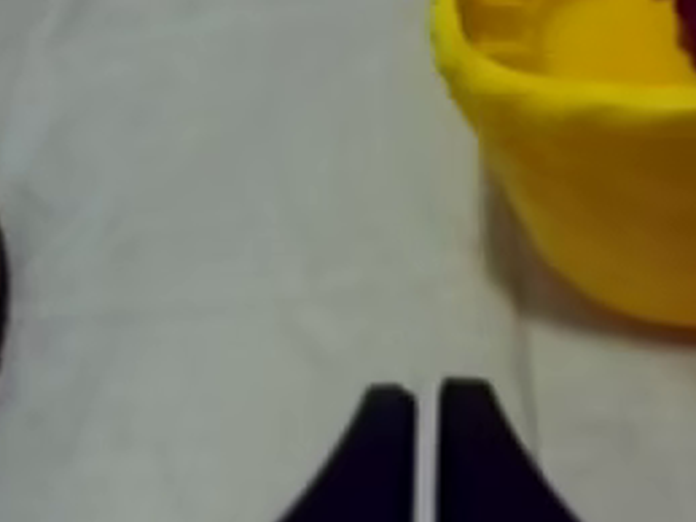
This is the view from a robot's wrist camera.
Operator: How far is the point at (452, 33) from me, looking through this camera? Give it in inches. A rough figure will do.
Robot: about 10 inches
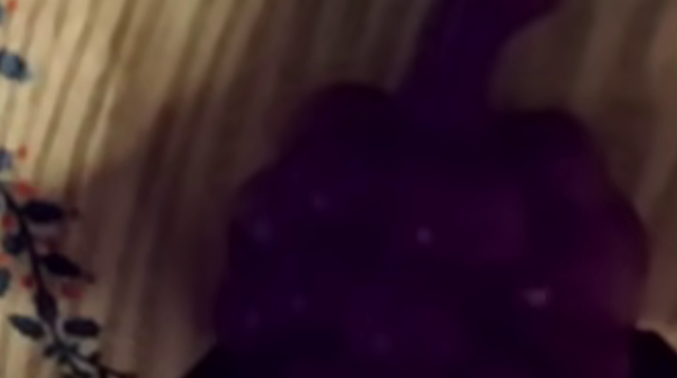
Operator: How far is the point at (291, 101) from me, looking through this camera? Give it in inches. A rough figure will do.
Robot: about 5 inches
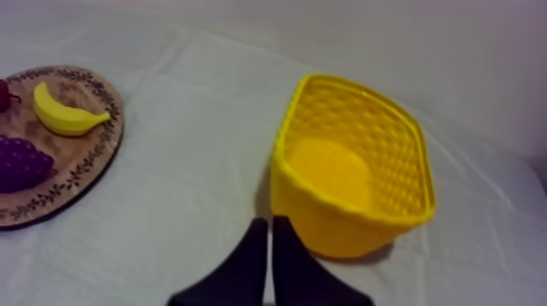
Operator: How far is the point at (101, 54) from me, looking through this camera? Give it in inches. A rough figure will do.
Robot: about 19 inches
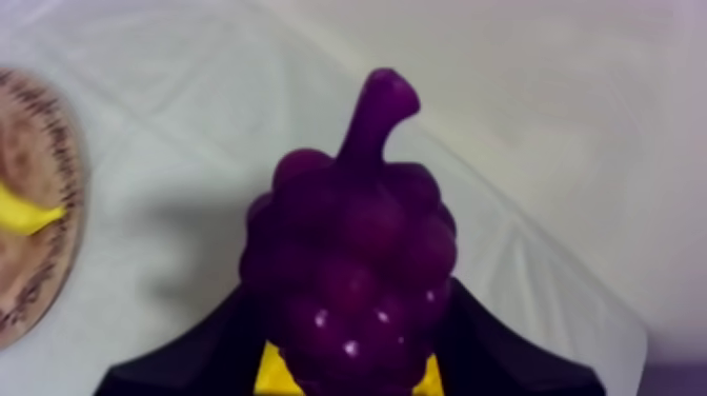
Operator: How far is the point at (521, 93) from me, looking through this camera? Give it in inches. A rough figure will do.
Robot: about 16 inches
